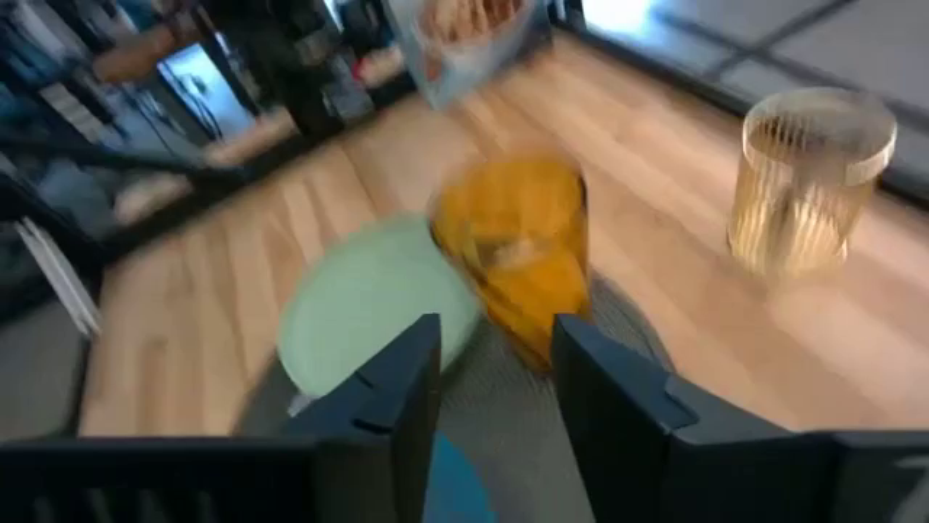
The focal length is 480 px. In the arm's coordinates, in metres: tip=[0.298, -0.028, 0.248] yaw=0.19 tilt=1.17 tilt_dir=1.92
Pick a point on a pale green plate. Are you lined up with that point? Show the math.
Pale green plate: pixel (382, 281)
Going straight down, the gripper lands: below the image
Gap right in the image ≈ -0.178 m
Gap up in the image ≈ 0.264 m
Image right, in the arm's axes = (cos(yaw), sin(yaw)) = (cos(0.19), sin(0.19)) = (0.982, 0.189)
Image up, in the arm's axes = (-sin(yaw), cos(yaw)) = (-0.189, 0.982)
Move = gap right · image right + gap up · image up = -0.178 · (0.982, 0.189) + 0.264 · (-0.189, 0.982) = (-0.225, 0.226) m
New position = tip + move = (0.298, -0.028) + (-0.225, 0.226) = (0.073, 0.198) m
Distance to move = √((-0.225)² + 0.226²) = 0.319 m
Lined up (within 0.02 m)? 0.319 ≥ 0.02, so no
